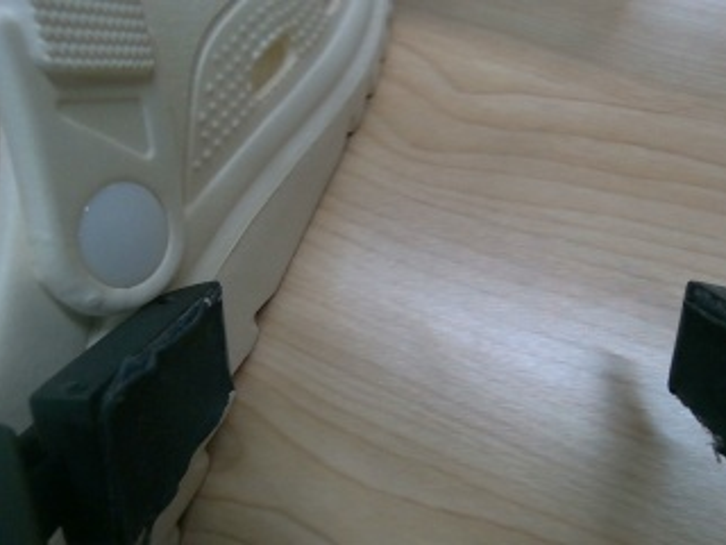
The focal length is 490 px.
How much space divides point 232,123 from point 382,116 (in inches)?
2.46

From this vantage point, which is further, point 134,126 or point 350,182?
point 350,182

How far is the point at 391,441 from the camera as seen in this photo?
0.363 ft

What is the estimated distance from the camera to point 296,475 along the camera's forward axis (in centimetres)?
11.1

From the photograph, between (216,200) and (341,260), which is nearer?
(216,200)

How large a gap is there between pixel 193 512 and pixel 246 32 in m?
0.102

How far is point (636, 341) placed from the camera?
0.110m

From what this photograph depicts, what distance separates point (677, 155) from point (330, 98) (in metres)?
0.095

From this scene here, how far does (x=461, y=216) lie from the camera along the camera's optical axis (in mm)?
131

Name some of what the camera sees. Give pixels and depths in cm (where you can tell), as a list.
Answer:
- loose strap (51,169)
- strap rivet (123,235): 7.0 cm

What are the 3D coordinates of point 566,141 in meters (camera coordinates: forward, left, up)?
(0.135, -0.058, 0.037)

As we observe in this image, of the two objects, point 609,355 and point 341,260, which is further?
point 341,260

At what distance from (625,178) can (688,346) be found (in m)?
0.062

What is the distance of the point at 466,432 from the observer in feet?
0.356

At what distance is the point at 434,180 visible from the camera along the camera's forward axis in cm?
13.7

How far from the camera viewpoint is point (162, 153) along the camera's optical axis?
7.5 cm

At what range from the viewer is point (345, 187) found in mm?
141

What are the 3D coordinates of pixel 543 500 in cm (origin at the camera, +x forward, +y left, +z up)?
(10.0, -3.8, -4.8)
